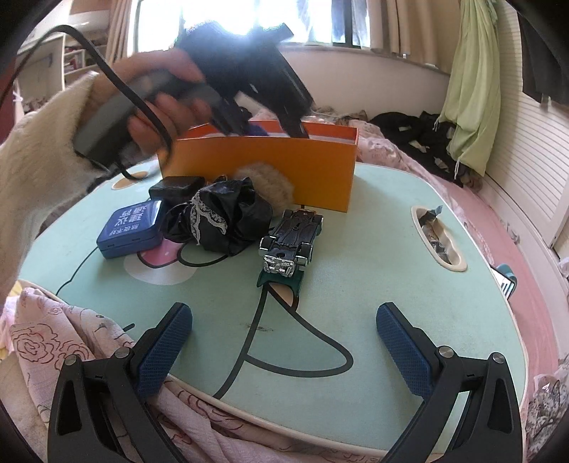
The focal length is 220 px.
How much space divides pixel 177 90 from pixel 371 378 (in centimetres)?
19.7

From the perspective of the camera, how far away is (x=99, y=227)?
0.686 ft

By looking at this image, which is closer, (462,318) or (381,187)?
(462,318)

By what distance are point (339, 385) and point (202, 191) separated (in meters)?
0.152

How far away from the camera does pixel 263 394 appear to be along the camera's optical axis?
0.302 feet

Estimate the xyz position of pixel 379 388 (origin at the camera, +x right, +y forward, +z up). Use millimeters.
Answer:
(53, 91, -79)

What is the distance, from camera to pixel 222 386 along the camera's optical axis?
0.094 m

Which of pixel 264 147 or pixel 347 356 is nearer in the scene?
pixel 347 356

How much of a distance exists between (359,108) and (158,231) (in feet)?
4.395

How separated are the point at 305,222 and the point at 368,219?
9.1 cm

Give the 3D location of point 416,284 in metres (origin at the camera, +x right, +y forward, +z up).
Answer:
(0.106, 0.146, -0.033)

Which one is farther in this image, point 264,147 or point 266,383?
point 264,147

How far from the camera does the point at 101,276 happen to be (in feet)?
0.484

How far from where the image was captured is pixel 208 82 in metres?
0.102

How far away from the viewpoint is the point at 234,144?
19.1cm

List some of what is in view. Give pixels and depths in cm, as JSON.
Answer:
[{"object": "toy car", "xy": [290, 242], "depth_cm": 14.2}, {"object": "green desk", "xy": [373, 271], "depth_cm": 15.9}]

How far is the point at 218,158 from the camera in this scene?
0.204 meters

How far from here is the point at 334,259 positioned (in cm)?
17.0
